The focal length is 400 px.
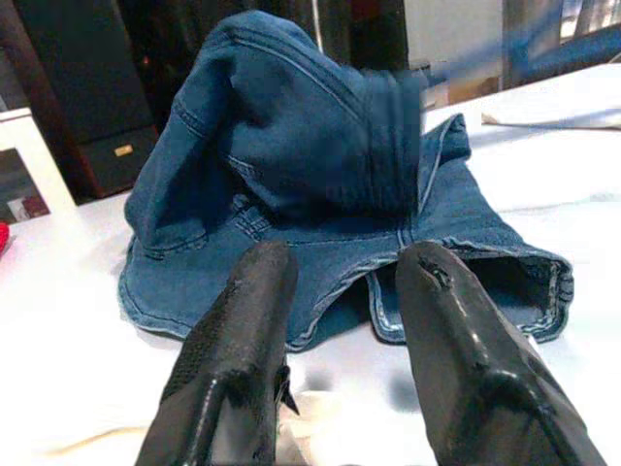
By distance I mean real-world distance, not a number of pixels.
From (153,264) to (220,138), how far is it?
107 millimetres

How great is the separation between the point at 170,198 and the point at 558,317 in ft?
0.811

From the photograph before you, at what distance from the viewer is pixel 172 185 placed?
0.281 meters

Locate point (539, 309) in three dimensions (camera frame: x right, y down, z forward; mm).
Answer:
(103, 33, 180)

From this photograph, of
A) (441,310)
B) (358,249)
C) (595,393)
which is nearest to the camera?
(441,310)

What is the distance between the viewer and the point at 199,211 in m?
0.306

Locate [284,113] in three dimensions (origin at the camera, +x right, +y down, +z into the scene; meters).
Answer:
(-0.020, -0.081, 0.258)

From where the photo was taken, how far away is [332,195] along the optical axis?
0.917 feet

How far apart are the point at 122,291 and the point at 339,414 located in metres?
0.186

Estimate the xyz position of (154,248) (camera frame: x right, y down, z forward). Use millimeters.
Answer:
(-120, 8, 295)

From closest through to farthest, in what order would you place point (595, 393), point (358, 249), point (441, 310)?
point (441, 310)
point (595, 393)
point (358, 249)

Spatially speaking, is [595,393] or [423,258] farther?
[595,393]

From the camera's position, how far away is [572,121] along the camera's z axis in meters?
0.478

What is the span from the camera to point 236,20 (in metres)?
0.252

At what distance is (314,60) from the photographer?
0.242m

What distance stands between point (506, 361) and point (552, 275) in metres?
0.132

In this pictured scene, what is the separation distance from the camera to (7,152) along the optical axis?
35.13 inches

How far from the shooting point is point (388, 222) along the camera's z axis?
0.279 metres

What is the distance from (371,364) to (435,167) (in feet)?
0.635

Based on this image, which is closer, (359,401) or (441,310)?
(441,310)

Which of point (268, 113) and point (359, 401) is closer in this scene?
point (359, 401)

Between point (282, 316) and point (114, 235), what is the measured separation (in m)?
0.432

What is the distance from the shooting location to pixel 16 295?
347 millimetres
